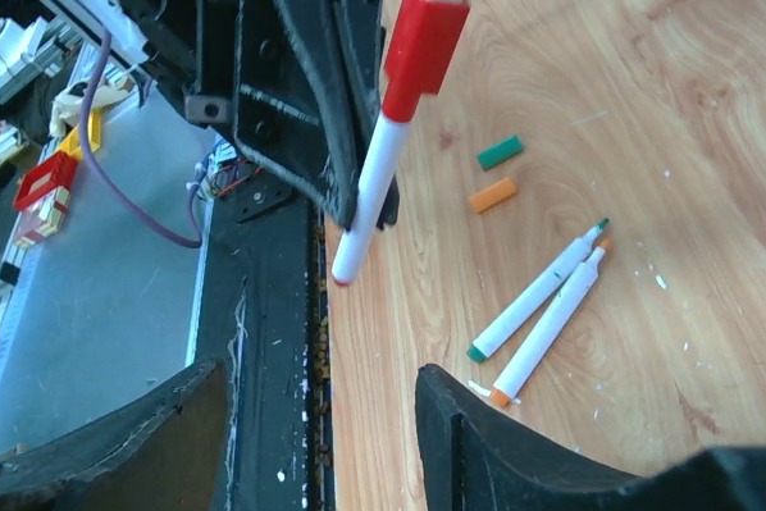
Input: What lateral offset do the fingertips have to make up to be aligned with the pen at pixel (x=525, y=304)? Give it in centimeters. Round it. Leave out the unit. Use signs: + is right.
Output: +11
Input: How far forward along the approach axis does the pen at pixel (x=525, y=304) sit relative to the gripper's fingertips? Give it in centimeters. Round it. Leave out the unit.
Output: 12
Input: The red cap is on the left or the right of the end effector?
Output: right
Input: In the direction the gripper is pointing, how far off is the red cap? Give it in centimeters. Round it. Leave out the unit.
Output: 5
